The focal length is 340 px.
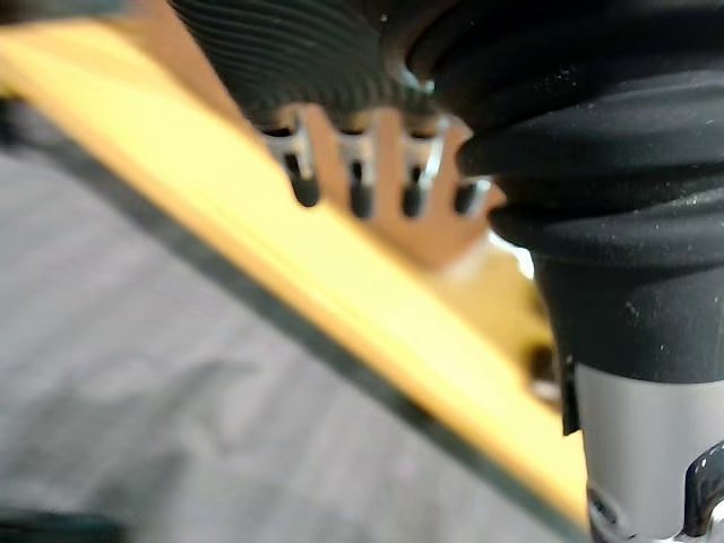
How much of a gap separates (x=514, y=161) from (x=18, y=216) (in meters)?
0.643

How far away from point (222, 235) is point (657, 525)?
1.406 feet

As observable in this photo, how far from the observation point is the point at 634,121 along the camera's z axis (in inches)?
1.92

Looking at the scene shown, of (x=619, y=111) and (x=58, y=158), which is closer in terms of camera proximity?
(x=619, y=111)

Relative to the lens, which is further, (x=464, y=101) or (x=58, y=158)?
(x=58, y=158)

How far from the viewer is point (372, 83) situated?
0.088 meters

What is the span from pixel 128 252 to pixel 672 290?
0.618 meters

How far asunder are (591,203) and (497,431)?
1.640 ft

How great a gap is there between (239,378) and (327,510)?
9.25 inches

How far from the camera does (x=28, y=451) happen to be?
1.177ft

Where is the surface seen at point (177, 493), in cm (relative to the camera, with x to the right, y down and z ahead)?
(-24.0, 25.9, 41.5)

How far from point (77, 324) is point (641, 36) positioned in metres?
0.578

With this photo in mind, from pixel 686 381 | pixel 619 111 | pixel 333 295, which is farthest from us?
pixel 333 295

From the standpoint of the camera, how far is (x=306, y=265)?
1.431ft

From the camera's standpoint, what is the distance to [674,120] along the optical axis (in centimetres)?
4.7

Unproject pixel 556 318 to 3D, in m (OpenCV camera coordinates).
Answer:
(0.046, 0.009, 0.086)

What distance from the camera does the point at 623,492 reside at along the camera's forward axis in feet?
0.327

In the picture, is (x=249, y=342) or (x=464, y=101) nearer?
(x=464, y=101)

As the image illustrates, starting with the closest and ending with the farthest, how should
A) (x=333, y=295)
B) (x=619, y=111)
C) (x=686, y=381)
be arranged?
(x=619, y=111) < (x=686, y=381) < (x=333, y=295)

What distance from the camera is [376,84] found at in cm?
8.8

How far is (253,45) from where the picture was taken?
0.258 ft

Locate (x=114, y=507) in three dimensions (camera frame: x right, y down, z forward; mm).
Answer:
(-291, 253, 378)

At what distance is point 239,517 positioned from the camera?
1.444 feet
